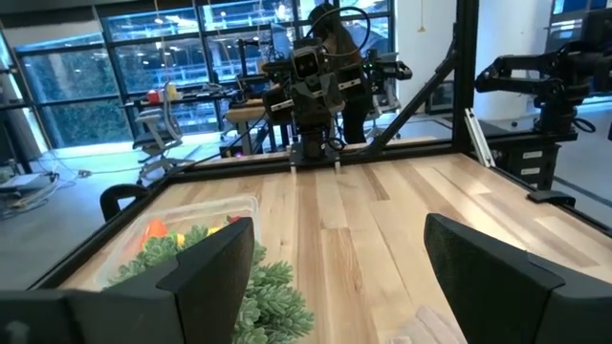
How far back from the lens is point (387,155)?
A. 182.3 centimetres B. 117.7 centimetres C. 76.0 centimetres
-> C
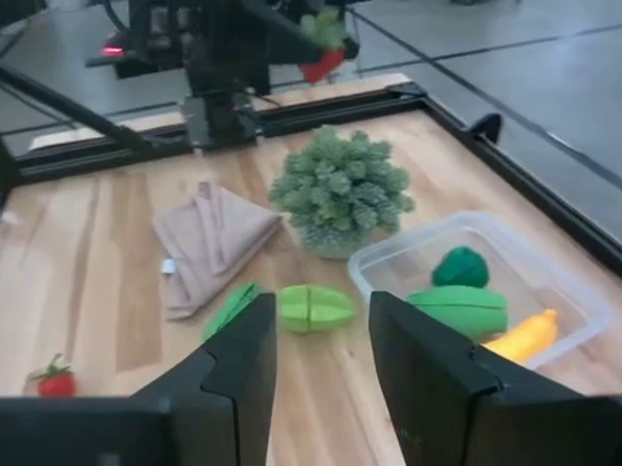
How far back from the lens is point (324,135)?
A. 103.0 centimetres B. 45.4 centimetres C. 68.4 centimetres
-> B
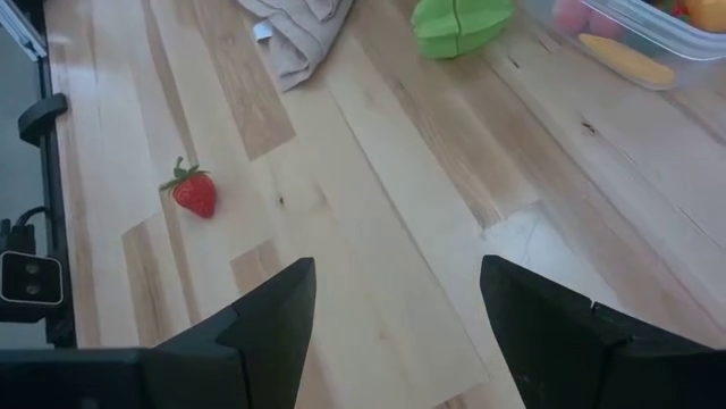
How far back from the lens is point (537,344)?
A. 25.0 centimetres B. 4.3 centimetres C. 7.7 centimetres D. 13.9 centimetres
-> C
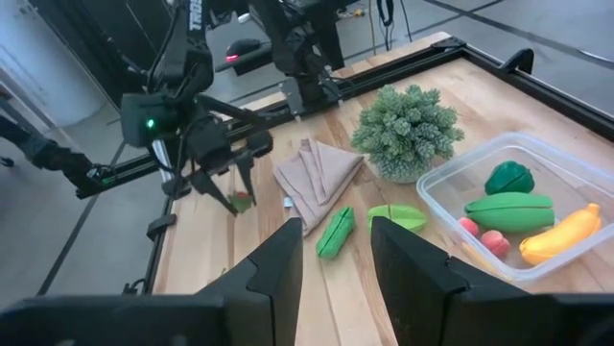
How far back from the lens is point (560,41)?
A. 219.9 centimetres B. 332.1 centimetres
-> A
